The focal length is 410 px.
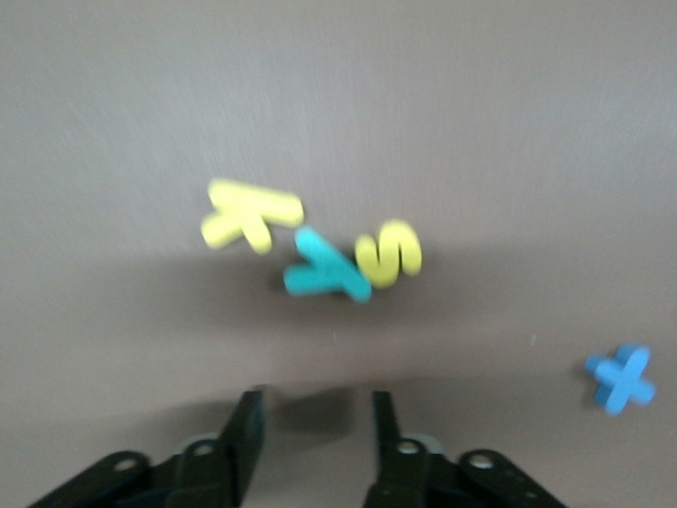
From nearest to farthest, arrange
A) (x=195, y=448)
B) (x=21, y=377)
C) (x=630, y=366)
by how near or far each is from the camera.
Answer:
(x=195, y=448) < (x=21, y=377) < (x=630, y=366)

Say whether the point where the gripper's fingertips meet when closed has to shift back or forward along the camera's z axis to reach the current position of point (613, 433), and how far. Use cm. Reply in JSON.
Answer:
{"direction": "forward", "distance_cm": 1.9}

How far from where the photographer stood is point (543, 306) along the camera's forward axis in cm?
17.3

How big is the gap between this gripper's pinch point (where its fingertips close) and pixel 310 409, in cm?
0.3

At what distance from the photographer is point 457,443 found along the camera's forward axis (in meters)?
0.175

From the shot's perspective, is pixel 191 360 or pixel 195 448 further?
pixel 191 360

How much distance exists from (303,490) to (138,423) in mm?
72

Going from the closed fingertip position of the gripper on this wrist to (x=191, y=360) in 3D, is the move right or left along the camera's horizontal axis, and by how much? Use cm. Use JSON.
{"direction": "left", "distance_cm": 4.8}

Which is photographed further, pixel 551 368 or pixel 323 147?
pixel 551 368

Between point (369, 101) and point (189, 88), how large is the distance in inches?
2.62

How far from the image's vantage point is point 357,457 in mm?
170

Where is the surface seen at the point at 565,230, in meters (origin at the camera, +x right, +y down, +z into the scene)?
(0.094, -0.012, 0.171)

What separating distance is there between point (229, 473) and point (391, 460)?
4.4cm

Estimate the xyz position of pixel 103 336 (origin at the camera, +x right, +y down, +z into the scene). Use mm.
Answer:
(-90, 29, 154)

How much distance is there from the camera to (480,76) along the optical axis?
0.160 meters

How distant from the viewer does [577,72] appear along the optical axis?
165 millimetres

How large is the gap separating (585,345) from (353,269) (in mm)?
110

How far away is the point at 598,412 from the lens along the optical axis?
18.2 cm

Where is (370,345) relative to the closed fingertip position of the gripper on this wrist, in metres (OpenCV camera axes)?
(0.022, -0.027, 0.002)

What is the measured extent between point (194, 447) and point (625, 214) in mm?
188

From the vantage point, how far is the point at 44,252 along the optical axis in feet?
0.488

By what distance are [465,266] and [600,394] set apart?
85 mm

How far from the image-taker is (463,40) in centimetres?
15.8

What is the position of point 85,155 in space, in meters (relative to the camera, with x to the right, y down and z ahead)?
(-0.093, -0.037, 0.147)

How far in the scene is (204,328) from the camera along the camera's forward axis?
6.21 inches

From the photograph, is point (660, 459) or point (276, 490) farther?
point (660, 459)

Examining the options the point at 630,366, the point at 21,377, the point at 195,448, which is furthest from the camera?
the point at 630,366
